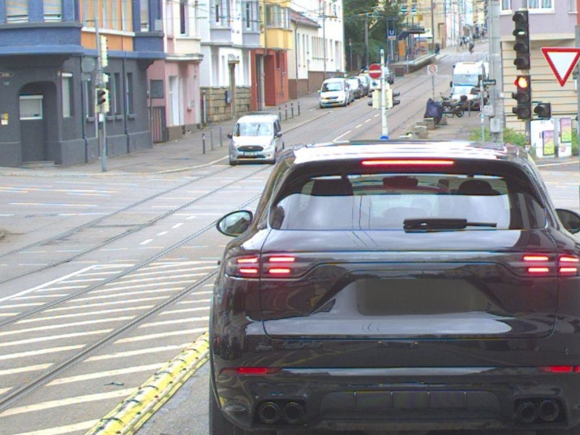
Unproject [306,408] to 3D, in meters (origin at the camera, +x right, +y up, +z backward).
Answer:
(0.08, -0.87, -10.50)

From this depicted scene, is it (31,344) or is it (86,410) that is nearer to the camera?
(86,410)

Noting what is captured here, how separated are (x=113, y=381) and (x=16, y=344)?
15.6 ft

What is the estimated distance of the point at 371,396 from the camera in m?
10.4

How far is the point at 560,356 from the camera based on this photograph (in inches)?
411

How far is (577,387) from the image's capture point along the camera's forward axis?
1051 cm

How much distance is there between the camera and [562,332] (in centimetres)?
1048

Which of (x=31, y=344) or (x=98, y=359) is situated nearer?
(x=98, y=359)

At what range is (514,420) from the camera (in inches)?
408

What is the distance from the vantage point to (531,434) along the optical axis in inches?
417

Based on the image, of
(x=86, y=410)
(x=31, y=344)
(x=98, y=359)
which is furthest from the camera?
(x=31, y=344)

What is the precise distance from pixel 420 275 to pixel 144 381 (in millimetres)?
7358

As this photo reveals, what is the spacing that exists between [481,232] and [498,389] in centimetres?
75

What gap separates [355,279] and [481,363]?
0.70m

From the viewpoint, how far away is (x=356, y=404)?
10.4 m

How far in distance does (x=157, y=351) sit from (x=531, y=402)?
10527mm

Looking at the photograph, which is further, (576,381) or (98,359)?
(98,359)

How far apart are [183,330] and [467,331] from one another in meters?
13.0

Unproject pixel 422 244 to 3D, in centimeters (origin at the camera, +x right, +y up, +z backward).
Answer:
(62, -13, -1053)

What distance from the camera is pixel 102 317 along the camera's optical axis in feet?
87.3

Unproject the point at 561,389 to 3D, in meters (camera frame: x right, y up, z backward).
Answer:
(1.24, -0.79, -10.39)

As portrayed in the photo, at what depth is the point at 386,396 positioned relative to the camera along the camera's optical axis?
10.4 metres

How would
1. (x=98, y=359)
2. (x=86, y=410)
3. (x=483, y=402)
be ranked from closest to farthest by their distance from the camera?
1. (x=483, y=402)
2. (x=86, y=410)
3. (x=98, y=359)
